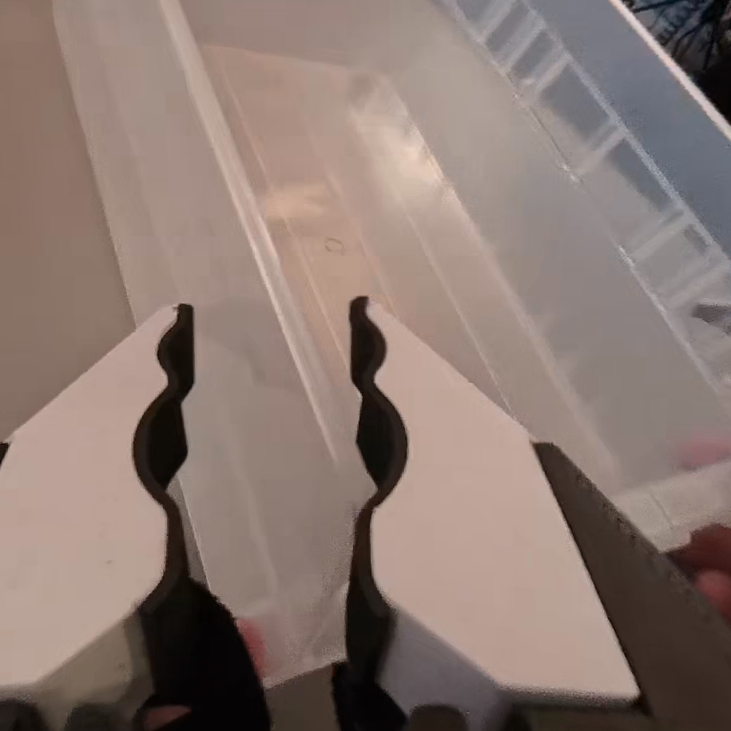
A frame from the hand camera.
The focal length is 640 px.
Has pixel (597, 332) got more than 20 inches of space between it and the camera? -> no
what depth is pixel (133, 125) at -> Looks like 17.7 centimetres.
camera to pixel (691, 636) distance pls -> The camera is 7.3 centimetres from pixel (691, 636).
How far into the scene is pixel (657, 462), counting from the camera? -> The camera is 26.3 centimetres from pixel (657, 462).
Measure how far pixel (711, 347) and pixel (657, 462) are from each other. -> Best guess: 4.6 centimetres.
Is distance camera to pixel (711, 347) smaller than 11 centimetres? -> no
